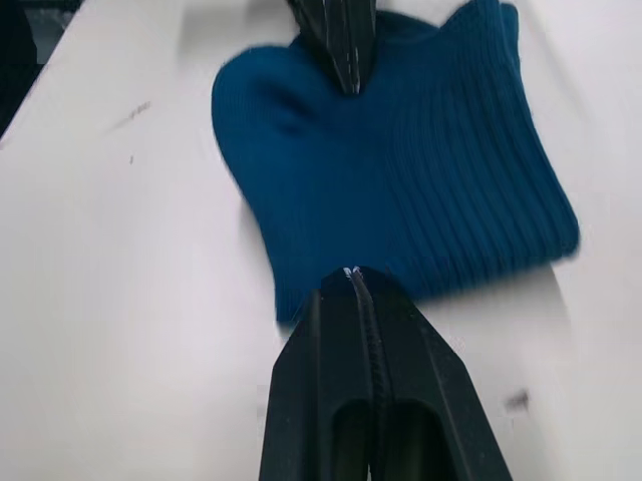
Next: point (94, 102) or point (263, 115), which is closer to the camera?

Comparing point (94, 102) with point (263, 115), the nearer to the camera is point (263, 115).

Looking at this photo, is point (307, 54) or point (498, 183) farther from where the picture was taken?

Checking point (307, 54) against point (498, 183), the farther from the camera turns out to be point (307, 54).

What's the depth to point (480, 200)? I need it in cm.

In camera coordinates, point (480, 200) has a depth of 9.7 centimetres.

Measure how far point (307, 54) and point (268, 125) are from each other. I need it in cm.

Measured point to point, point (307, 54) and point (268, 125) are 3.9 centimetres apart.

